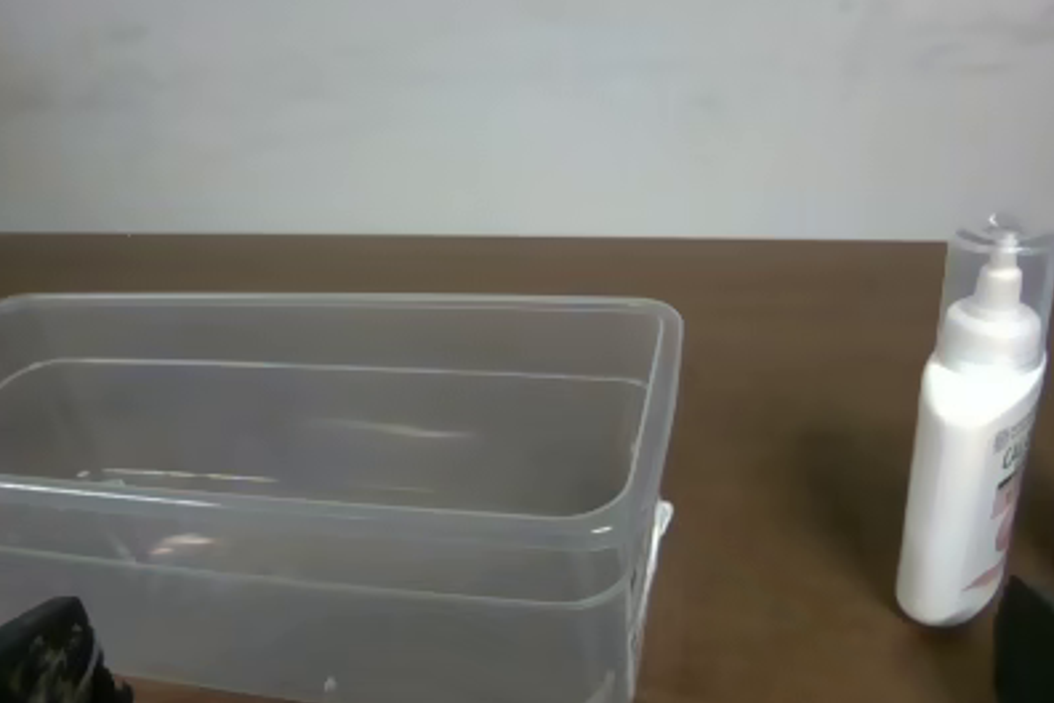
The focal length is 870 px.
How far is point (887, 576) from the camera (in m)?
0.323
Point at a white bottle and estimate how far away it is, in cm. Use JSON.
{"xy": [983, 374], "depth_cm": 25.4}
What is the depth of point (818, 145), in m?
0.579
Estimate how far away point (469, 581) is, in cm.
24.5
